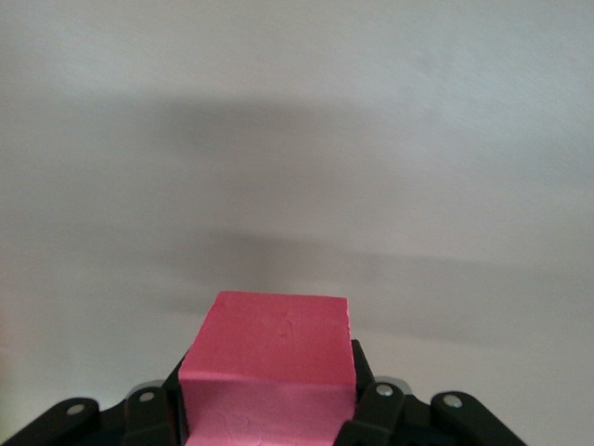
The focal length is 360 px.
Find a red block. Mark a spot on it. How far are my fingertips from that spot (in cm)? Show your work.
Where the fingertips would meet: pixel (275, 355), depth ≈ 16.4 cm
Red block: pixel (266, 372), depth ≈ 11.3 cm
Ahead = object depth - fingertip depth = 11.3 - 16.4 = -5.1 cm
Right of the fingertips ≈ 0.1 cm
Down from the fingertips ≈ -1.3 cm
Straight-line distance = sqrt(ahead^2 + right^2 + down^2) = sqrt((-5.1)^2 + 0.1^2 + (-1.3)^2) = 5.3 cm
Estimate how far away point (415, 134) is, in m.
0.229
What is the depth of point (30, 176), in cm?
26.4
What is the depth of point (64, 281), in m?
0.290
